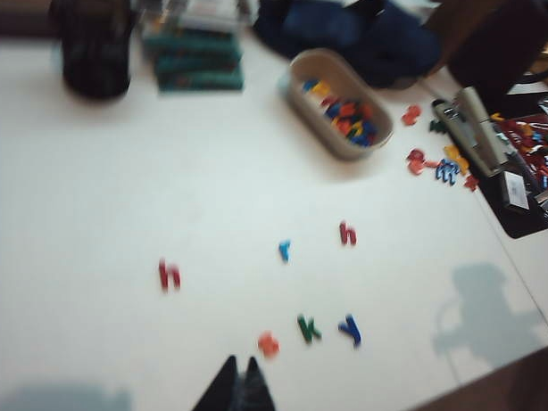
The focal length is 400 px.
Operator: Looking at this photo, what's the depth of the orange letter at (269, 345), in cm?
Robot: 46.0 cm
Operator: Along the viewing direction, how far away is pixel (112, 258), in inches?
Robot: 18.2 in
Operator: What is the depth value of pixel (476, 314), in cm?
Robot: 55.7 cm
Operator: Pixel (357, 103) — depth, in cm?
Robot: 65.4 cm
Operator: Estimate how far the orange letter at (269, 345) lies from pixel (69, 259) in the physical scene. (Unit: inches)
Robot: 9.5 in
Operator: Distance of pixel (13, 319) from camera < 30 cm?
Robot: no
